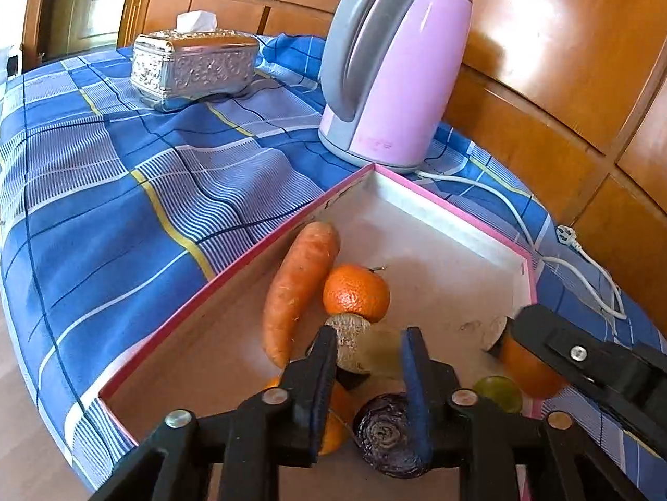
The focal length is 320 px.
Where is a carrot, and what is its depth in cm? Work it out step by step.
Pixel: (307, 262)
Edge pixels: (272, 280), (312, 299)
Size in pixels = √((312 - 272)² + (299 - 280)²) = 44 px
Actual size ≈ 2.4 cm
Depth = focal length × actual size / size in pixels = 320 × 2.4 / 44 = 17.5 cm
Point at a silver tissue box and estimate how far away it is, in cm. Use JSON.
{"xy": [177, 69], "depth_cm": 30.0}
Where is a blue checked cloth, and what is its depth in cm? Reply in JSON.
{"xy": [122, 201], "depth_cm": 18.4}
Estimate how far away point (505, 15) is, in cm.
37.4
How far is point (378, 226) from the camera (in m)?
0.280
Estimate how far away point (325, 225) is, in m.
0.203
